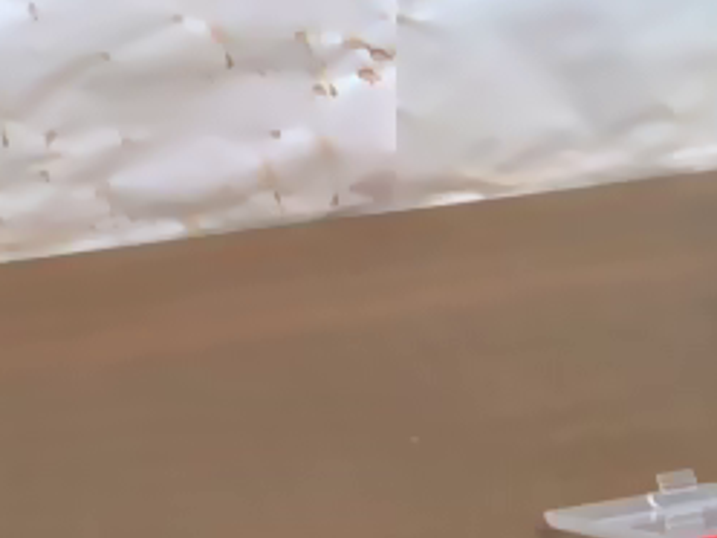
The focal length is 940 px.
<question>What is the distance between the camera and the spot at pixel (322,394)? Reply in plain English.</question>
<answer>The camera is separated from the spot at pixel (322,394) by 452 mm.</answer>
<question>Estimate how far from the lens the spot at pixel (440,13) is. Reply in plain English.</question>
<answer>The spot at pixel (440,13) appears at a camera distance of 631 mm.</answer>
<question>Say the depth of the spot at pixel (432,336). Reply in plain English.</question>
<answer>In this image, the depth of the spot at pixel (432,336) is roughly 506 mm.</answer>
<question>Out of the spot at pixel (221,394) and the spot at pixel (122,472), which one is the farther away? Reply in plain English.</question>
<answer>For the spot at pixel (221,394) versus the spot at pixel (122,472), the deeper object is the spot at pixel (221,394).</answer>
<question>distance from camera to the spot at pixel (458,441)? Reply in plain English.</question>
<answer>Along the camera's viewing axis, the spot at pixel (458,441) is 425 mm out.</answer>
<question>How far would I have to move to get from the spot at pixel (122,472) to the spot at pixel (322,394) in a straight line? Reply in plain English.</question>
<answer>The spot at pixel (122,472) and the spot at pixel (322,394) sit about 107 mm from each other.</answer>
<question>What's the distance to the spot at pixel (44,412) from the camera position? Reply in plain English.</question>
<answer>The spot at pixel (44,412) is at a depth of 427 mm.</answer>
<question>What's the length of the vector from the spot at pixel (432,336) to the spot at pixel (44,412)? Reply in plain English.</question>
<answer>The Euclidean distance from the spot at pixel (432,336) to the spot at pixel (44,412) measures 204 mm.</answer>
